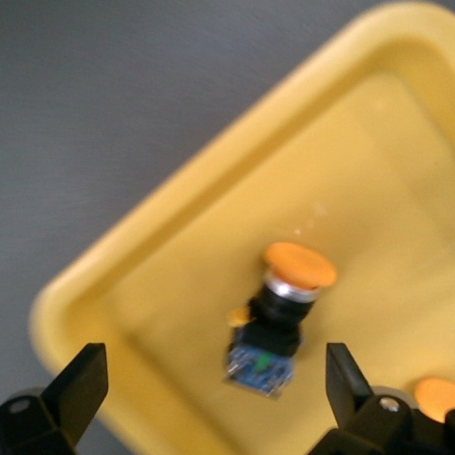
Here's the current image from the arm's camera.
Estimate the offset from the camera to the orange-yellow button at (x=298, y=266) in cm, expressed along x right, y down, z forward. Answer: [3.5, 2.2, 20.1]
